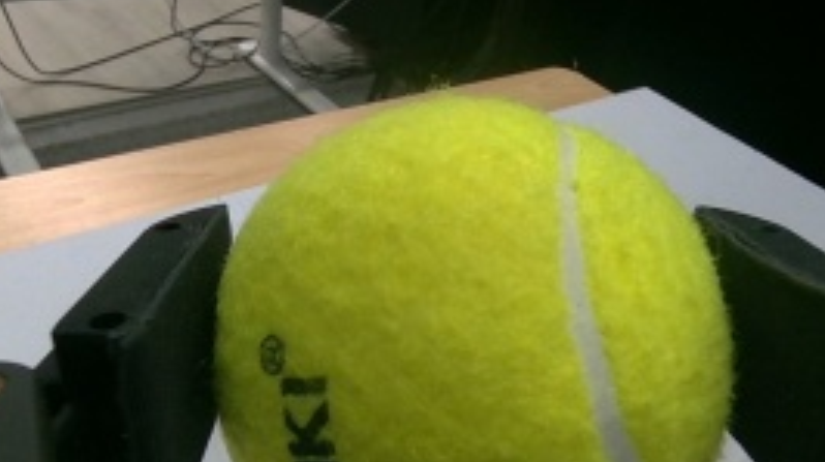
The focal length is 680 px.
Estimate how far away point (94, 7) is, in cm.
232.3
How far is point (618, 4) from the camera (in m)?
1.464
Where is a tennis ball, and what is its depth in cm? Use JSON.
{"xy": [472, 348], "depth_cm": 5.9}
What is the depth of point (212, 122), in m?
1.868
